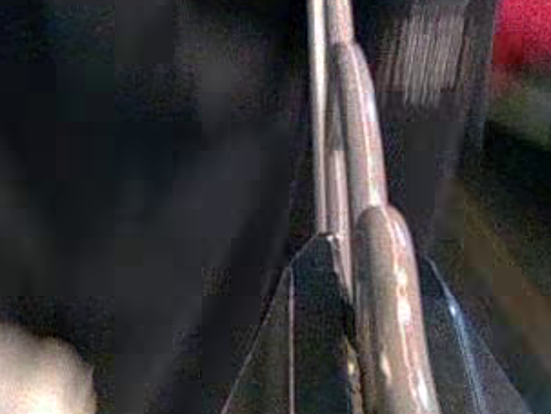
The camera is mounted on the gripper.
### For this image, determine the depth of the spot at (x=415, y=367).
Approx. 7.1 cm.

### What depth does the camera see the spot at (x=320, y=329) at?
Approx. 7.9 cm.

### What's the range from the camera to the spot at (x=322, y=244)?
Approx. 9.3 cm.

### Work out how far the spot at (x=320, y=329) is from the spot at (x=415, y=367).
Approx. 1.2 cm.

